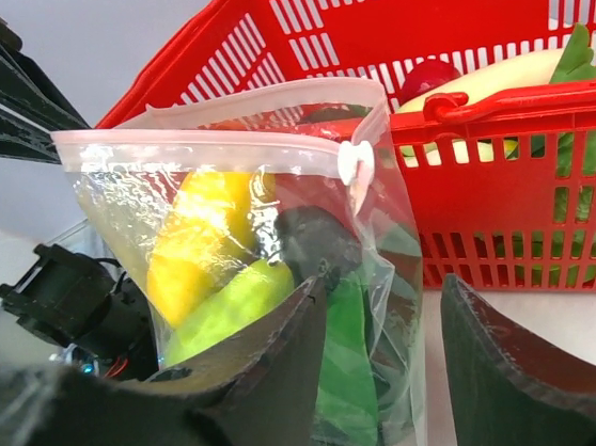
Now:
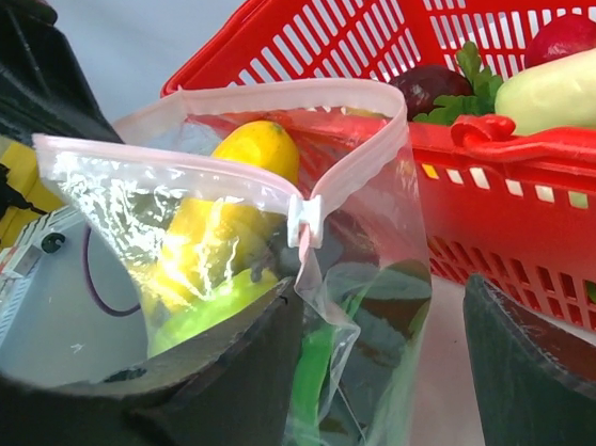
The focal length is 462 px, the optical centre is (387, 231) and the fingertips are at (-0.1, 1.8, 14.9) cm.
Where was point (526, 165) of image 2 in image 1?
[483, 122]
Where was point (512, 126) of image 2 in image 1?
[466, 98]
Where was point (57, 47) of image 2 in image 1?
[31, 68]
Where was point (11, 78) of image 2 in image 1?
[24, 79]
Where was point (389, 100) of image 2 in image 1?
[368, 91]
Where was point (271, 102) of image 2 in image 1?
[254, 108]
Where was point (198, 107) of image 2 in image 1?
[171, 123]
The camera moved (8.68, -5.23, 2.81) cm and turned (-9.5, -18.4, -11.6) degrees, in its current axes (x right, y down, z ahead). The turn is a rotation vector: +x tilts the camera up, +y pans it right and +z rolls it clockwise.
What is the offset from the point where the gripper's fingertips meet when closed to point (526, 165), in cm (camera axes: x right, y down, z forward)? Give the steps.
Same point in image 1: (483, 122)
Lens distortion: small
Corrected for the turn = (483, 122) rotated by (9.5, 18.4, 11.6) degrees = (700, 58)
Disparity in x = 700 - 526 = 174 px
Pixels from centre = 700 - 387 = 313 px
Depth = (focal length * move right - pixels from centre * move ahead) / disparity = (462 * 8.68 - 313 * 2.81) / 174 = (4010.16 - 879.53) / 174 = 3130.63 / 174 = 18.0 cm
Right of the camera = (x - centre x) * depth / focal length = (526 - 387) * 18.0 / 462 = 5.4 cm
Down from the camera = (y - centre y) * depth / focal length = (165 - 231) * 18.0 / 462 = -2.6 cm
From the fingertips = (right, down, depth) - fingertips = (5.4, -2.6, 18.0) - (-0.1, 1.8, 14.9) = (5.5, -4.4, 3.1) cm
Between the fingers? no
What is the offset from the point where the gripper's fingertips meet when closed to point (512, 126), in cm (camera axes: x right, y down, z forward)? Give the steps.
Same point in image 1: (466, 98)
Lens distortion: small
Corrected for the turn = (466, 98) rotated by (9.5, 18.4, 11.6) degrees = (686, 25)
Disparity in x = 686 - 512 = 174 px
Pixels from centre = 686 - 387 = 299 px
Depth = (focal length * move right - pixels from centre * move ahead) / disparity = (462 * 8.68 - 299 * 2.81) / 174 = (4010.16 - 840.19) / 174 = 3169.97 / 174 = 18.2 cm
Right of the camera = (x - centre x) * depth / focal length = (512 - 387) * 18.2 / 462 = 4.9 cm
Down from the camera = (y - centre y) * depth / focal length = (126 - 231) * 18.2 / 462 = -4.1 cm
From the fingertips = (right, down, depth) - fingertips = (4.9, -4.1, 18.2) - (-0.1, 1.8, 14.9) = (5.0, -5.9, 3.3) cm
Between the fingers? no
